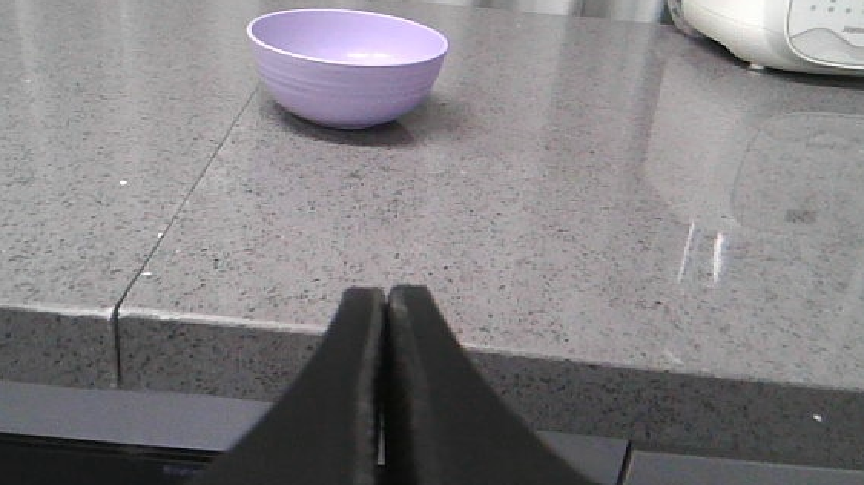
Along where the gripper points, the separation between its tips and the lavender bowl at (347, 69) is 340 mm.
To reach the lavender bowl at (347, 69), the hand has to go left.
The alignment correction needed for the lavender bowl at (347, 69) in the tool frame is 21 mm left and 45 mm down.
